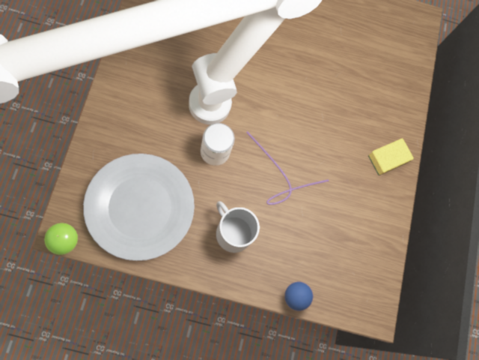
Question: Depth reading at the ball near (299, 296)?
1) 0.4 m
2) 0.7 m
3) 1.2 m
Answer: 3

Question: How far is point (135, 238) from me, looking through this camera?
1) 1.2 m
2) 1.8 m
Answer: 1

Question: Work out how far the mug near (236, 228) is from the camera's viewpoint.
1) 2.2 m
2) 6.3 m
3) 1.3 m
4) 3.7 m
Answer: 3

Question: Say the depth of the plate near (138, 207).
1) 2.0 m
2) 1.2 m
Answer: 2

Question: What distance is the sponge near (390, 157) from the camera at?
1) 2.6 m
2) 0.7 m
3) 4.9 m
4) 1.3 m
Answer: 4

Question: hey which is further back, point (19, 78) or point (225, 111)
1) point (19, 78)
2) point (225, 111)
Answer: 2

